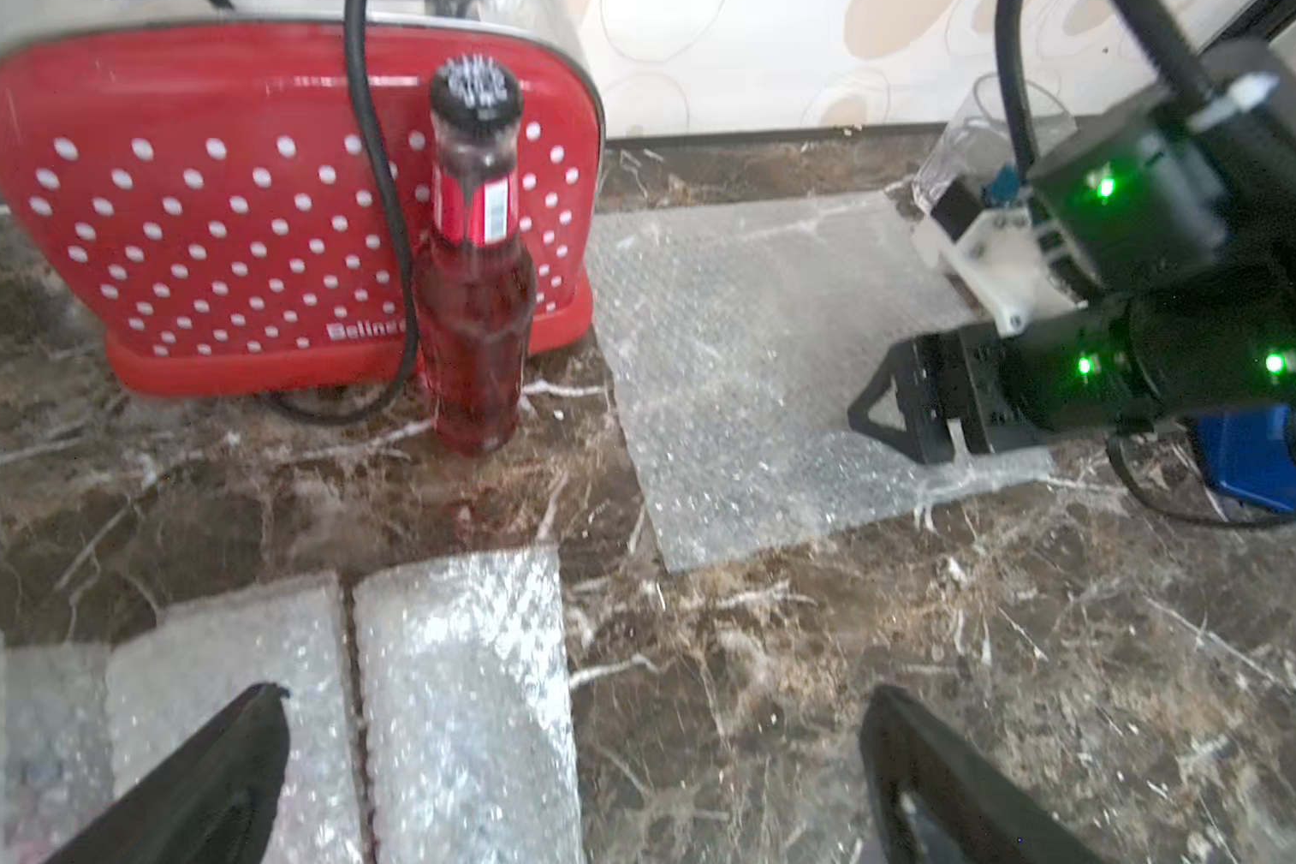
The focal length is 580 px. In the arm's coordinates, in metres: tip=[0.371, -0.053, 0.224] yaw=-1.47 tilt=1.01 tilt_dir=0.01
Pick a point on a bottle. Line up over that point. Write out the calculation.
Bottle: pixel (475, 268)
Where the gripper would land: (518, 739)
Gap right in the image ≈ -0.028 m
Gap up in the image ≈ 0.143 m
Image right, in the arm's axes = (cos(yaw), sin(yaw)) = (cos(-1.47), sin(-1.47)) = (0.101, -0.995)
Image up, in the arm's axes = (-sin(yaw), cos(yaw)) = (0.995, 0.101)
Move = gap right × image right + gap up × image up = -0.028 × (0.101, -0.995) + 0.143 × (0.995, 0.101) = (0.139, 0.042) m
New position = tip + move = (0.371, -0.053) + (0.139, 0.042) = (0.510, -0.011) m
Length of the move = √(0.139² + 0.042²) = 0.145 m
Lined up to begin with (within 0.02 m)? 0.145 ≥ 0.02, so no
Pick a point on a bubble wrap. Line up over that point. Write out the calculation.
Bubble wrap: pixel (755, 300)
Where the gripper would land: (518, 739)
Gap right in the image ≈ 0.170 m
Gap up in the image ≈ 0.271 m
Image right, in the arm's axes = (cos(yaw), sin(yaw)) = (cos(-1.47), sin(-1.47)) = (0.101, -0.995)
Image up, in the arm's axes = (-sin(yaw), cos(yaw)) = (0.995, 0.101)
Move = gap right × image right + gap up × image up = 0.170 × (0.101, -0.995) + 0.271 × (0.995, 0.101) = (0.287, -0.142) m
New position = tip + move = (0.371, -0.053) + (0.287, -0.142) = (0.658, -0.195) m
Length of the move = √(0.287² + (-0.142)²) = 0.320 m
Lined up to begin with (within 0.02 m)? 0.320 ≥ 0.02, so no
